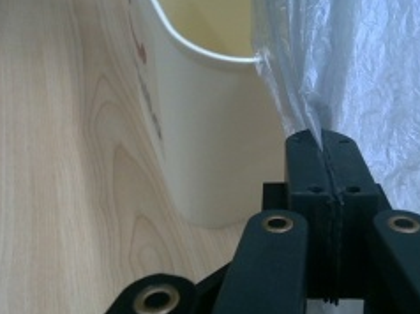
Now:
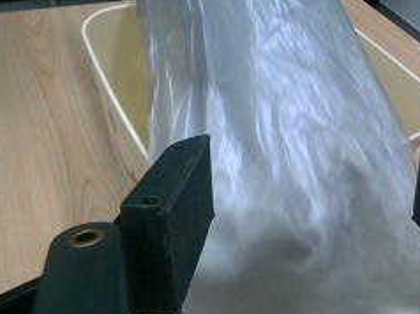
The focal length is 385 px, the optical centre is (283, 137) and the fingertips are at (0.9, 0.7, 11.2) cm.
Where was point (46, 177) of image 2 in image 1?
[63, 66]
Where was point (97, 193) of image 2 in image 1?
[110, 88]
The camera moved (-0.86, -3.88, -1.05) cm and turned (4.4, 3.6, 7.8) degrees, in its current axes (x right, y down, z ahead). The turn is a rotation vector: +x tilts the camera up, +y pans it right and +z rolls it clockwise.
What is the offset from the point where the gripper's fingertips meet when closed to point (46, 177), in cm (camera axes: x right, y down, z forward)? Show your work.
Match in image 1: (63, 66)
Lens distortion: small
Without the rotation = (63, 66) rotated by (-4.4, -3.6, -7.8) degrees = (26, 127)
Disparity in y = 127 - 177 = -50 px
Pixels from centre = 127 - 137 = -10 px
Depth = (focal length * move down - pixels from centre * move ahead) / disparity = (385 * (-3.88) - (-10) * (-1.05)) / (-50) = (-1493.8 - 10.5) / (-50) = -1504.3 / (-50) = 30.1 cm
Right of the camera: about -18.7 cm
Down from the camera: about 3.2 cm
Offset = (right, down, depth) - fingertips = (-18.7, 3.2, 30.1) - (0.9, 0.7, 11.2) = (-19.6, 2.5, 18.9) cm
Between the fingers? no
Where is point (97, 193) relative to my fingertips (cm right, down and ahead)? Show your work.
Match in image 1: (110, 88)
Lens distortion: small
Without the rotation = (110, 88) rotated by (-4.4, -3.6, -7.8) degrees = (78, 143)
Disparity in y = 143 - 193 = -50 px
Pixels from centre = 143 - 137 = 6 px
Depth = (focal length * move down - pixels from centre * move ahead) / disparity = (385 * (-3.88) - 6 * (-1.05)) / (-50) = (-1493.8 - (-6.3)) / (-50) = -1487.5 / (-50) = 29.8 cm
Right of the camera = (x - centre x) * depth / focal length = (97 - 283) * 29.8 / 385 = -14.4 cm
Down from the camera = (y - centre y) * depth / focal length = (193 - 137) * 29.8 / 385 = 4.3 cm
Offset = (right, down, depth) - fingertips = (-14.4, 4.3, 29.8) - (0.9, 0.7, 11.2) = (-15.3, 3.6, 18.6) cm
Between the fingers? no
